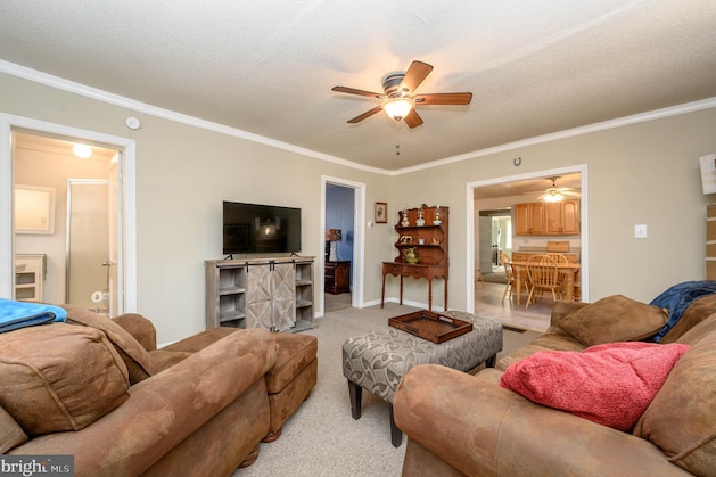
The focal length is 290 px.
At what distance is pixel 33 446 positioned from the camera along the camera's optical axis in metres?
0.68

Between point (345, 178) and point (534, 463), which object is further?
point (345, 178)

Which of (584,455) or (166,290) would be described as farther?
(166,290)

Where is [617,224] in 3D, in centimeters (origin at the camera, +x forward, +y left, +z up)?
(310, -276, 14)

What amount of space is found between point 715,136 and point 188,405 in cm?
436

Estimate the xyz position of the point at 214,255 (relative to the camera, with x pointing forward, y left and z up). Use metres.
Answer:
(3.35, 1.63, -0.20)

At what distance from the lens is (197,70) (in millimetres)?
2228

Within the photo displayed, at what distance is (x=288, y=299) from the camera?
3535mm

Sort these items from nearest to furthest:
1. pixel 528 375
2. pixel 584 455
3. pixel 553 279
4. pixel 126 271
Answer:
pixel 584 455
pixel 528 375
pixel 126 271
pixel 553 279

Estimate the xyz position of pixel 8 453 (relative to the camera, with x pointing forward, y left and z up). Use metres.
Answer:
(0.65, 0.77, -0.48)

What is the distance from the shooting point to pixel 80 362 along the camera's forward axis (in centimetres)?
76

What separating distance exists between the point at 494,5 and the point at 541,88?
1154 millimetres

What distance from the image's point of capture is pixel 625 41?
73.3 inches

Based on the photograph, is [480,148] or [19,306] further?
[480,148]

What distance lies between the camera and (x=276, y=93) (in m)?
2.58

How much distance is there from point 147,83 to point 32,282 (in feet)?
10.3

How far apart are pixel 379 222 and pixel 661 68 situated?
367 cm

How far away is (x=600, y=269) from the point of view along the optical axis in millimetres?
3199

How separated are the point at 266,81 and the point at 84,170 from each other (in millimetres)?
3423

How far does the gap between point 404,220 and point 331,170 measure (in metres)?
1.51

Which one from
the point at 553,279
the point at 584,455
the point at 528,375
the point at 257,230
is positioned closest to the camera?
the point at 584,455

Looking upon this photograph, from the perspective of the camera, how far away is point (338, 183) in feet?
15.2

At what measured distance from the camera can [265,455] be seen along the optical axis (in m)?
1.56
